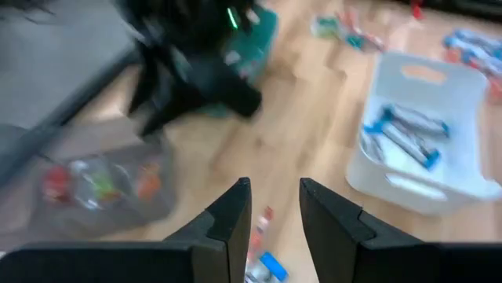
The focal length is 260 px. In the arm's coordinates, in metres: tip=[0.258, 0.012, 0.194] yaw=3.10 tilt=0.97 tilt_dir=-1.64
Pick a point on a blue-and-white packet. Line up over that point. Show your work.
Blue-and-white packet: pixel (267, 263)
Going straight down, the gripper lands at: (257, 268)
Gap right in the picture ~ 0.011 m
Gap up in the picture ~ 0.004 m
Picture right, in the arm's axes = (cos(yaw), sin(yaw)) = (cos(3.10), sin(3.10)) = (-0.999, 0.042)
Picture up, in the arm's axes = (-sin(yaw), cos(yaw)) = (-0.042, -0.999)
Move = gap right * picture right + gap up * picture up = 0.011 * (-0.999, 0.042) + 0.004 * (-0.042, -0.999) = (-0.011, -0.004) m
Target = tip + move = (0.258, 0.012) + (-0.011, -0.004) = (0.247, 0.008) m
Distance to move = sqrt((-0.011)**2 + (-0.004)**2) = 0.012 m
Lined up before moving (within 0.02 m)? 0.012 < 0.02, so yes
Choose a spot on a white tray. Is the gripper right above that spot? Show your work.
White tray: pixel (439, 189)
Going straight down, the gripper lands at: (257, 268)
Gap right in the picture ~ 0.177 m
Gap up in the picture ~ 0.058 m
Picture right, in the arm's axes = (cos(yaw), sin(yaw)) = (cos(3.10), sin(3.10)) = (-0.999, 0.042)
Picture up, in the arm's axes = (-sin(yaw), cos(yaw)) = (-0.042, -0.999)
Move = gap right * picture right + gap up * picture up = 0.177 * (-0.999, 0.042) + 0.058 * (-0.042, -0.999) = (-0.179, -0.051) m
Target = tip + move = (0.258, 0.012) + (-0.179, -0.051) = (0.079, -0.039) m
Distance to move = sqrt((-0.179)**2 + (-0.051)**2) = 0.186 m
Lined up (within 0.02 m)? 0.186 >= 0.02, so no
